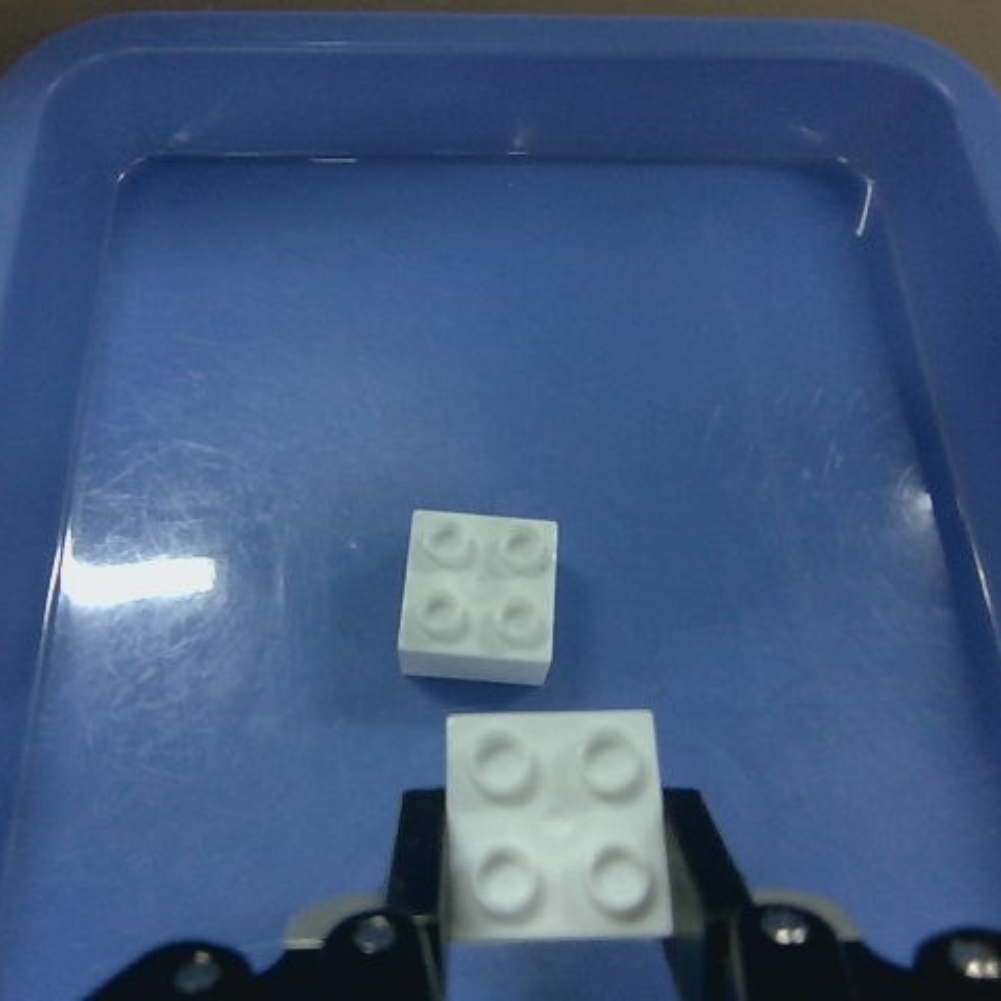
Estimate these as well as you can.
estimated width of the block at x=555, y=835: 3 centimeters.
